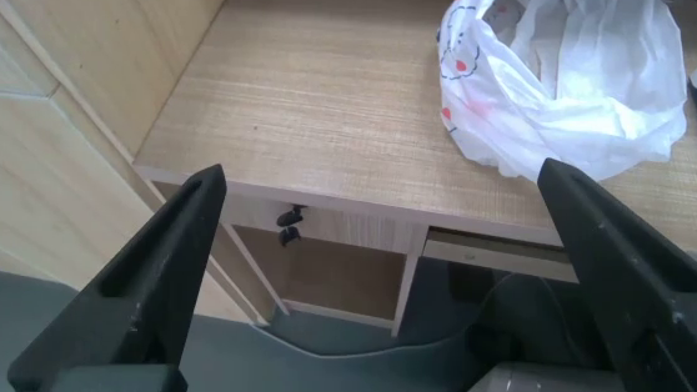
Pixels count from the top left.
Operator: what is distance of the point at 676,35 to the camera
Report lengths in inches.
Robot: ~16.8 inches
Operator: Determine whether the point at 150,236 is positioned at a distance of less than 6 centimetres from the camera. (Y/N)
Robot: N
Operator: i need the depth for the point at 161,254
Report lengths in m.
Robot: ~0.090 metres
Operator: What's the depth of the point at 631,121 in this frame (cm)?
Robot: ~28.1 centimetres
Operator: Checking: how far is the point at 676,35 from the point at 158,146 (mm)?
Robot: ~559 millimetres
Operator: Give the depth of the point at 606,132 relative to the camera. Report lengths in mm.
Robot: ~284 millimetres
